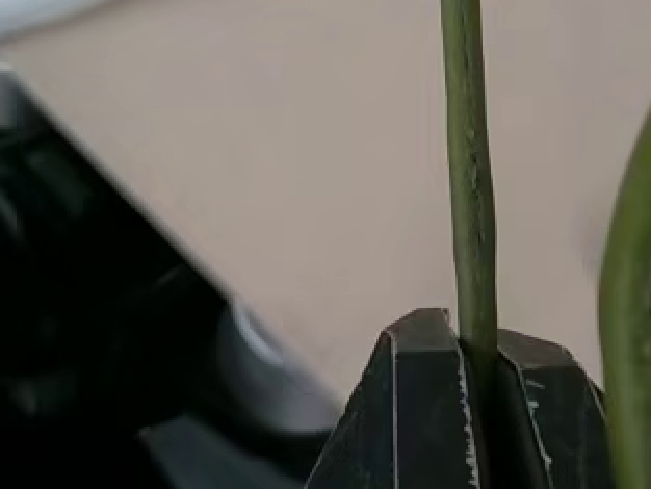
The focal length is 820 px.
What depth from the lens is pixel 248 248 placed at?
0.198 metres

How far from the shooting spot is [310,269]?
0.603 ft

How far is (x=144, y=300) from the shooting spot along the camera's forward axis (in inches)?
15.15

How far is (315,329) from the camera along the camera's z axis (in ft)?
0.608

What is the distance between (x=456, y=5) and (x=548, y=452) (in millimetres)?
50

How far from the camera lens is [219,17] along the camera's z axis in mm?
189

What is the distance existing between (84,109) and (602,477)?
200 millimetres

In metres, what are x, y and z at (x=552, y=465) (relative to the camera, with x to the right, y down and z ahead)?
(0.018, 0.017, 0.062)

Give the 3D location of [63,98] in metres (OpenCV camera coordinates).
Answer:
(-0.072, -0.040, 0.239)

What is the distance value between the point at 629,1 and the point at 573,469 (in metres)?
0.091

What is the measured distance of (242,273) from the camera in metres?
0.200

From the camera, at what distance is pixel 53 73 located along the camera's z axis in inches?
9.52

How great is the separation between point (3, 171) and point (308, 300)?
0.803ft

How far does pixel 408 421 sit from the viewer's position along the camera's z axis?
6.7 cm

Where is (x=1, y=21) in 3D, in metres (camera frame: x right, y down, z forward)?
(-0.094, -0.065, 0.252)

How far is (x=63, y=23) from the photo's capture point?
0.773 ft
